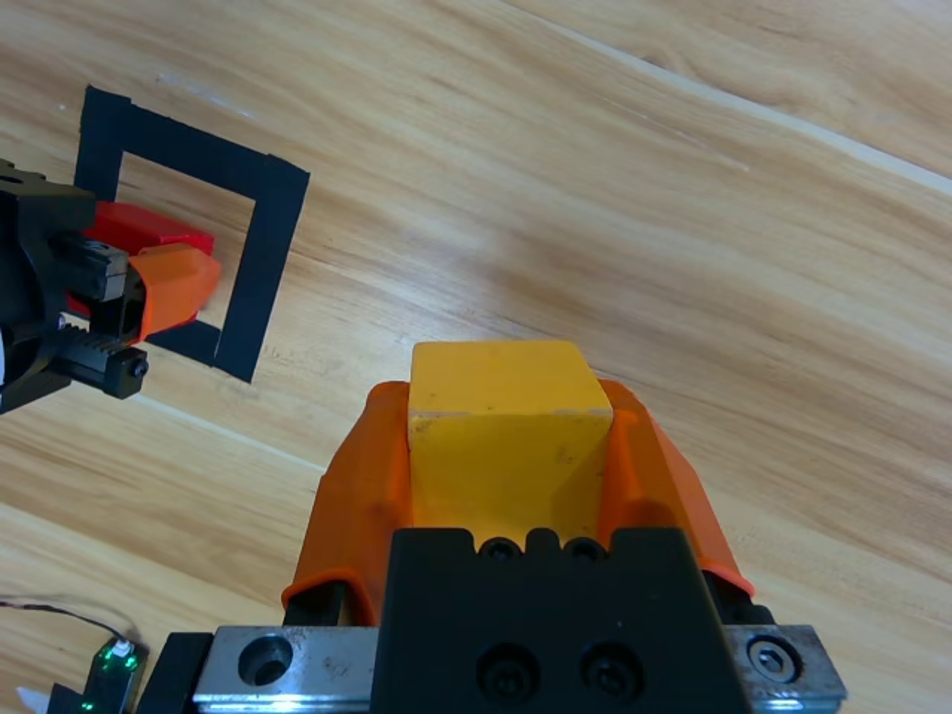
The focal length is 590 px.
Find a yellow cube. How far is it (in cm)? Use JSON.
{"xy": [510, 417], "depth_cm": 12.0}
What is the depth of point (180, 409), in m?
0.285
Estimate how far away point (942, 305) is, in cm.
23.9
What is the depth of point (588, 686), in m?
0.064
